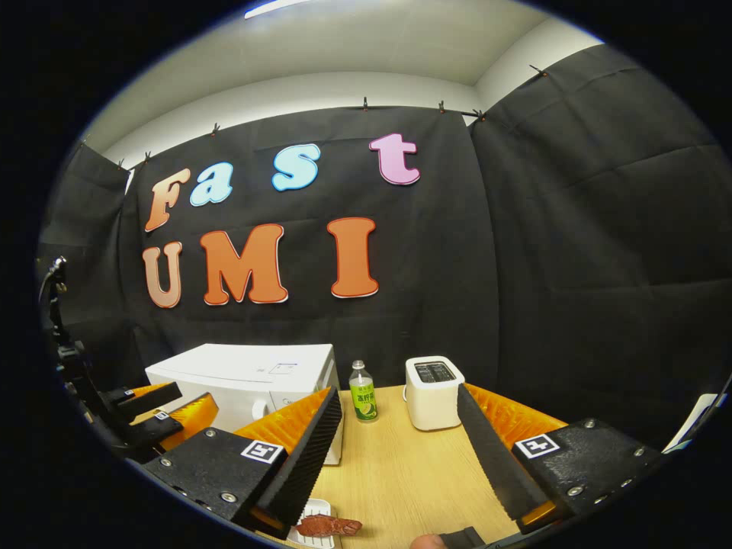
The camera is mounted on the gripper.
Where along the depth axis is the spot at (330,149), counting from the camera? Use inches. Its depth is about 36.0 inches.
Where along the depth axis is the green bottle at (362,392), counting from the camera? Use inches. Its depth is about 21.5 inches.
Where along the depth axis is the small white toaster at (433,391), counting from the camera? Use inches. Its depth is about 17.9 inches.
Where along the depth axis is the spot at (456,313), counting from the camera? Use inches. Its depth is about 34.5 inches.
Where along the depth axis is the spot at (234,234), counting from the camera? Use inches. Its depth is about 34.5 inches.
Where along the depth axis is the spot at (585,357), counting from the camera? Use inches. Its depth is about 19.0 inches.
